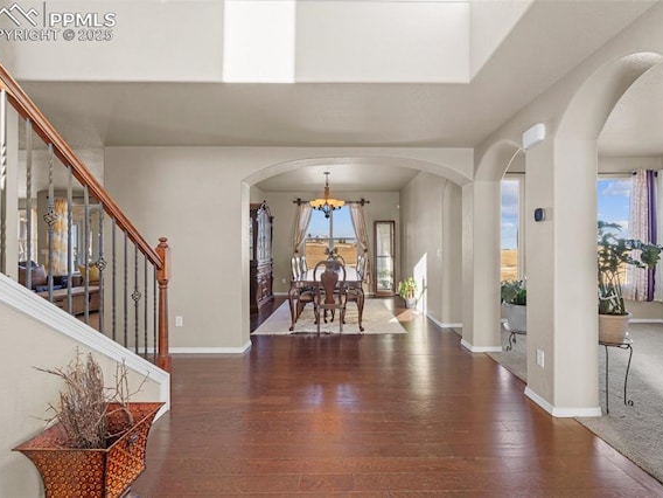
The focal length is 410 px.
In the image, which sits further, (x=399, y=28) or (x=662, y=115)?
(x=662, y=115)

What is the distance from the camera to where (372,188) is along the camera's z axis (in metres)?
9.67

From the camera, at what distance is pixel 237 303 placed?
4788mm

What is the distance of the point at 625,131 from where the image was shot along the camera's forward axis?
15.5ft

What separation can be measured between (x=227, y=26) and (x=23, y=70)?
4.82 ft

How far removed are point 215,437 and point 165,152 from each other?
11.1ft

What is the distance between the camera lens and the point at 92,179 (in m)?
2.35

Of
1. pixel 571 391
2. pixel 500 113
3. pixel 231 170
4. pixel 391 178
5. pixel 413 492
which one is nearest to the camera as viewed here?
pixel 413 492

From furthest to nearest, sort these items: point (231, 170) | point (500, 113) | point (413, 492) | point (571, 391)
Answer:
point (231, 170), point (500, 113), point (571, 391), point (413, 492)

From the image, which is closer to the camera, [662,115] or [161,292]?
[161,292]

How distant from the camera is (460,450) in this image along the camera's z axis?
7.82ft

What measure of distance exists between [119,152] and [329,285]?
3.10 metres

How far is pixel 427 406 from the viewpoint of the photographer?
3.05m

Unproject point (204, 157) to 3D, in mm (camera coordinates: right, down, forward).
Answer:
(-1466, -1064, 4775)

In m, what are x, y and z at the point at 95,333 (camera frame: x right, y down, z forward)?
(-1.24, 0.44, 2.18)

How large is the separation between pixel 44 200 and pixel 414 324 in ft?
30.8

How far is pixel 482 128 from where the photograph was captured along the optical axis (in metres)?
3.92

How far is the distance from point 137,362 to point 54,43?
2.32 m

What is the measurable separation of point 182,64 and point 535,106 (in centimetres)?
269

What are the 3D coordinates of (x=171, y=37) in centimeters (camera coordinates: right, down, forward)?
(-115, -151, 296)

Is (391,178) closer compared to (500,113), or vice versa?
(500,113)

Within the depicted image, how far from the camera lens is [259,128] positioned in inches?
158

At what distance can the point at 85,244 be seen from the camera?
2.40 m
